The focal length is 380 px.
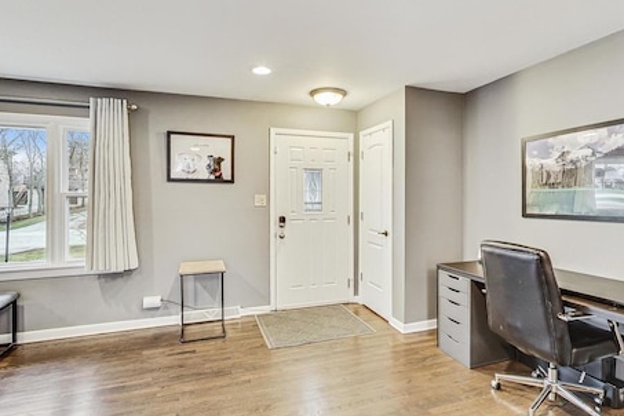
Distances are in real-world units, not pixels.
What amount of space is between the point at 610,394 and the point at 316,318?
2496 mm

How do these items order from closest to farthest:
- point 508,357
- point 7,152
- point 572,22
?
point 572,22
point 508,357
point 7,152

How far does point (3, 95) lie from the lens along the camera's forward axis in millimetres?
3459

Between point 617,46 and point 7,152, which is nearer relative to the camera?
point 617,46

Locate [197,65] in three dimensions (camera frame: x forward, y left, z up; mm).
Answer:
(3152, 909, 1130)

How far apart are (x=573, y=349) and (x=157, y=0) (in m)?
2.98

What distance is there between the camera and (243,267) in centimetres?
417

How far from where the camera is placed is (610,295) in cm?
206

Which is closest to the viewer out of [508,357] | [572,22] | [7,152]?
[572,22]

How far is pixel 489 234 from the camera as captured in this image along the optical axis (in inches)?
138

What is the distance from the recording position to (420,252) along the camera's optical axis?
3.66 metres

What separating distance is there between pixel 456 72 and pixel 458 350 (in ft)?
7.52

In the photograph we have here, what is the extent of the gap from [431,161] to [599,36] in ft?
5.07

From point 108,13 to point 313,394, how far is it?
2.65 metres

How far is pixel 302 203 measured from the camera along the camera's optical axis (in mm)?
4421

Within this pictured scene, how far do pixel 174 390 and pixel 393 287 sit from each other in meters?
2.18

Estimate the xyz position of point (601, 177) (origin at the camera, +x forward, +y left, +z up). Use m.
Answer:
(2.53, -1.94, 0.20)

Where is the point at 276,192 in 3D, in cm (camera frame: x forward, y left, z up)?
(431, 40, 17)

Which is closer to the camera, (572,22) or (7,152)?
(572,22)

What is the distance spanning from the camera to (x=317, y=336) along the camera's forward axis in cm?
349

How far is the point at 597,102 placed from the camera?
2600 mm

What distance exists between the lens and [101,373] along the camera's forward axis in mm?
2816

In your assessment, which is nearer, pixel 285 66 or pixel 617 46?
pixel 617 46
